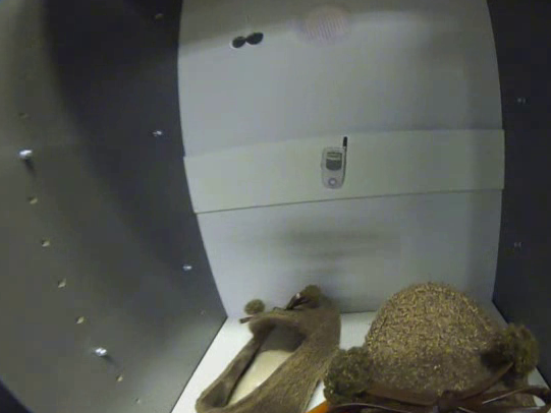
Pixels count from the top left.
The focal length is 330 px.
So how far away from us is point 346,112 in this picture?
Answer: Around 0.313 m
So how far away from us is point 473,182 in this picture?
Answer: Around 0.293 m
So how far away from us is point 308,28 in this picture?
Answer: Around 0.302 m
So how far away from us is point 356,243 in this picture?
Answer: Around 0.344 m
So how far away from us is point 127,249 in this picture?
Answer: Around 0.265 m
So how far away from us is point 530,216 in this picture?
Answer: Around 0.225 m
